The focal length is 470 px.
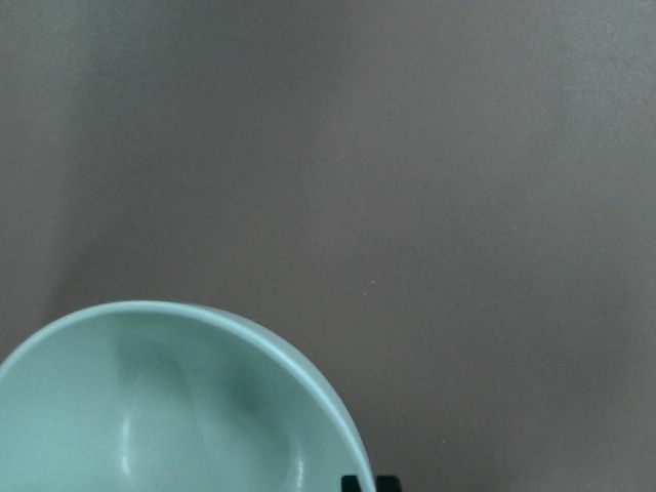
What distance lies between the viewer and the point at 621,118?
18.6 centimetres

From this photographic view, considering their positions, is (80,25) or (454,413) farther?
(80,25)

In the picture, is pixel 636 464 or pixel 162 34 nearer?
pixel 636 464

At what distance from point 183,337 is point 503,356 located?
12.4cm

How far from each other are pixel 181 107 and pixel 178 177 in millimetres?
33

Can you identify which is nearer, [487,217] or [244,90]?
[487,217]

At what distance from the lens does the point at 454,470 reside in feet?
0.597

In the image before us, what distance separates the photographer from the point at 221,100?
0.216m

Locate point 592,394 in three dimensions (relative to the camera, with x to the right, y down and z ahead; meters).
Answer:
(0.099, 0.056, 0.177)

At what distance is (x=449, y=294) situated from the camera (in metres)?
0.190

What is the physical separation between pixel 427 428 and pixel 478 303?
0.053m

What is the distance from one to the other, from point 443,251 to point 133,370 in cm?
13.2

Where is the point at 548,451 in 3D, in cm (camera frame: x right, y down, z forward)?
(8.2, 7.8, 17.7)

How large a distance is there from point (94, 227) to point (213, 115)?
76 mm

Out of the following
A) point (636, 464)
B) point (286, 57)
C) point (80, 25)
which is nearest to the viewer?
point (636, 464)

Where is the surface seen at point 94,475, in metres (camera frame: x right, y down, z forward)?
(-0.092, 0.090, 0.185)

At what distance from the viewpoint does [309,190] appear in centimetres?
20.4

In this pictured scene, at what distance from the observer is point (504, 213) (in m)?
0.189

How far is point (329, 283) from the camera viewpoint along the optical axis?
0.650 ft

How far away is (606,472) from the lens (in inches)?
6.83

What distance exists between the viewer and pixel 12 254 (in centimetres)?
22.6

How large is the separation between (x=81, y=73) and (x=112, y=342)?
0.138 m

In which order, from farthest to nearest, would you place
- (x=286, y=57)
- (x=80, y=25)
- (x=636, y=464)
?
1. (x=80, y=25)
2. (x=286, y=57)
3. (x=636, y=464)
